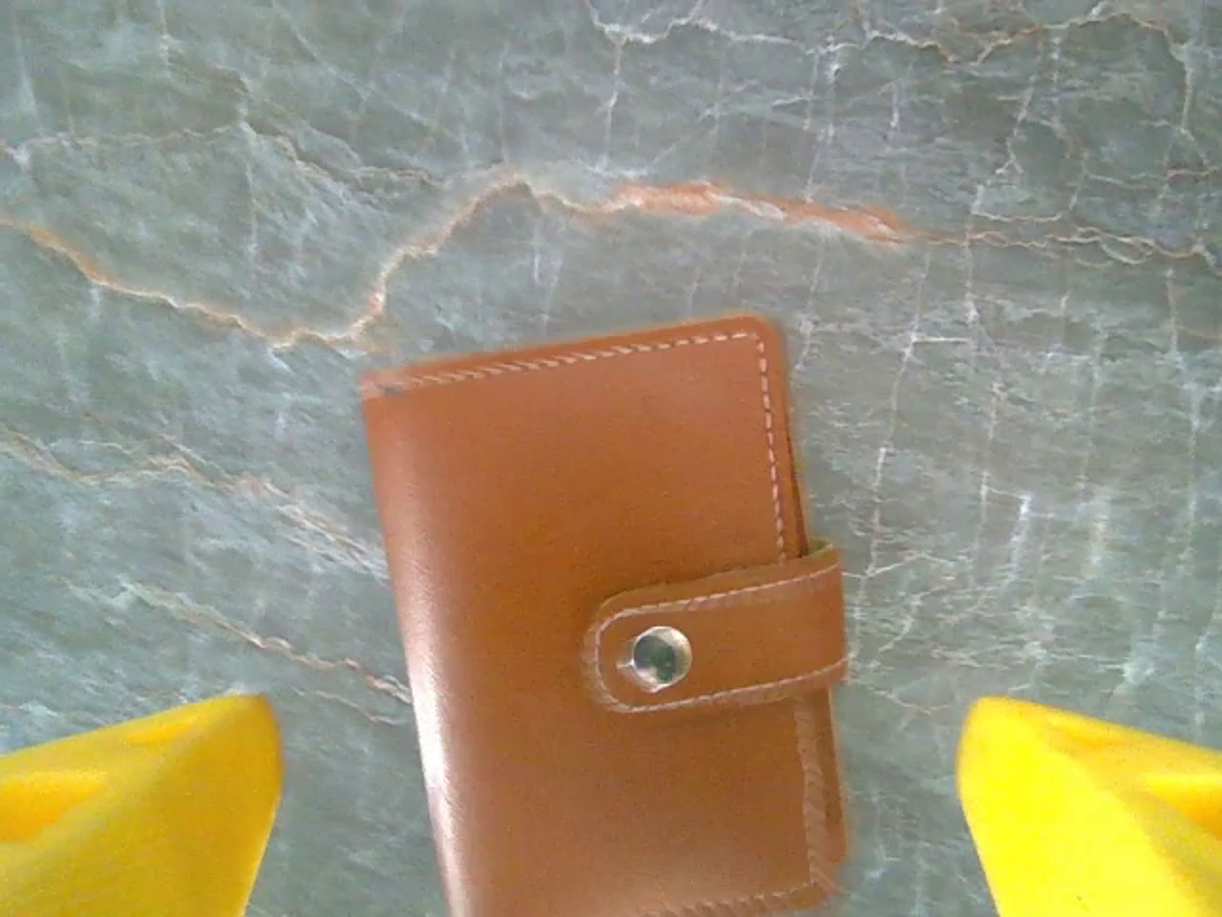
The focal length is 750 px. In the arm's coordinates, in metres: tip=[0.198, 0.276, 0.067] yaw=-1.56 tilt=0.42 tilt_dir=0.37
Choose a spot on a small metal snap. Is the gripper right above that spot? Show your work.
Small metal snap: pixel (659, 654)
Going straight down, the gripper lands at: (646, 663)
Offset right in the image ≈ 0.002 m
Offset up in the image ≈ 0.001 m
Image right, in the arm's axes = (cos(yaw), sin(yaw)) = (cos(-1.56), sin(-1.56)) = (0.011, -1.000)
Image up, in the arm's axes = (-sin(yaw), cos(yaw)) = (1.000, 0.011)
Move = offset right × image right + offset up × image up = 0.002 × (0.011, -1.000) + 0.001 × (1.000, 0.011) = (0.001, -0.002) m
Target = tip + move = (0.198, 0.276) + (0.001, -0.002) = (0.199, 0.274) m
Length of the move = √(0.001² + (-0.002)²) = 0.002 m
Lined up (within 0.02 m)? 0.002 < 0.02, so yes
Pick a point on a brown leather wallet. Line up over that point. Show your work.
Brown leather wallet: pixel (621, 610)
Going straight down, the gripper lands at: (646, 663)
Offset right in the image ≈ -0.004 m
Offset up in the image ≈ 0.008 m
Image right, in the arm's axes = (cos(yaw), sin(yaw)) = (cos(-1.56), sin(-1.56)) = (0.011, -1.000)
Image up, in the arm's axes = (-sin(yaw), cos(yaw)) = (1.000, 0.011)
Move = offset right × image right + offset up × image up = -0.004 × (0.011, -1.000) + 0.008 × (1.000, 0.011) = (0.008, 0.004) m
Target = tip + move = (0.198, 0.276) + (0.008, 0.004) = (0.206, 0.280) m
Length of the move = √(0.008² + 0.004²) = 0.009 m
Lined up before moving (within 0.02 m)? 0.009 < 0.02, so yes
